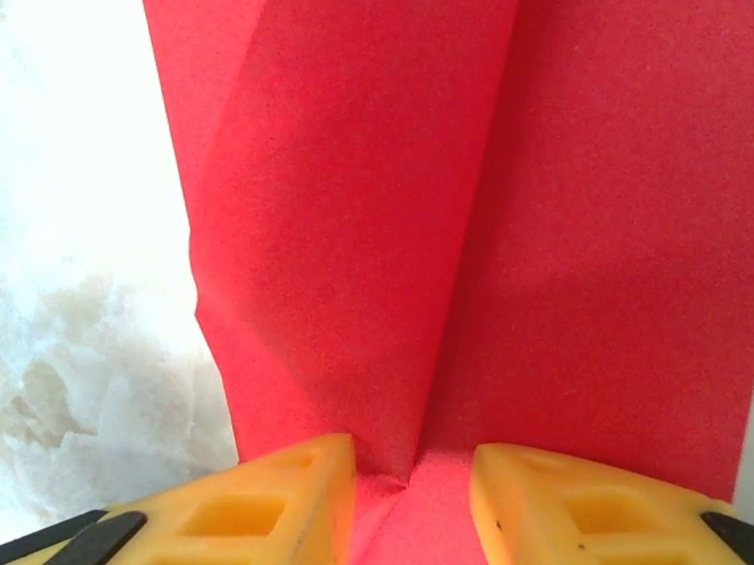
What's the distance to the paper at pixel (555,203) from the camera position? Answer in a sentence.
From the lens, the paper at pixel (555,203) is about 69 mm away.

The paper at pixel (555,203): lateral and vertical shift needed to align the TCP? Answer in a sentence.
For the TCP to aim directly at the paper at pixel (555,203), the required in-plane correction is 17 mm to the right and 49 mm up.

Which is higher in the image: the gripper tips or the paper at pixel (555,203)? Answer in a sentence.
The paper at pixel (555,203) is higher in the image.

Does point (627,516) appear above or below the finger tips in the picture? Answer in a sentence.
Point (627,516) appears below the finger tips in the picture.

